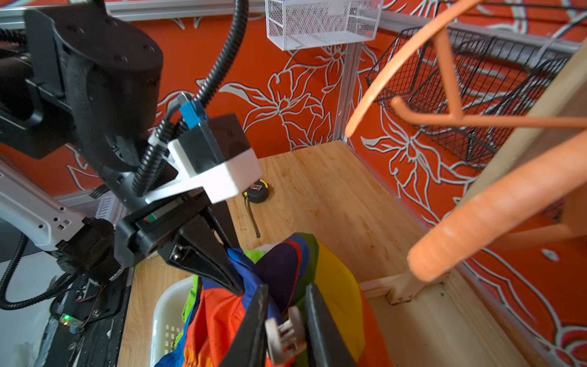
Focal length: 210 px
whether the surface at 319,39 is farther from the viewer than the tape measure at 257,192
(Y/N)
N
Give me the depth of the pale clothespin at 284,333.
~7.8 cm
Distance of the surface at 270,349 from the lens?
~7.5 cm
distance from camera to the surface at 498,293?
~44.0 cm
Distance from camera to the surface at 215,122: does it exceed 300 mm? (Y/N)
N
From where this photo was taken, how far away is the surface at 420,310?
~40.7 cm
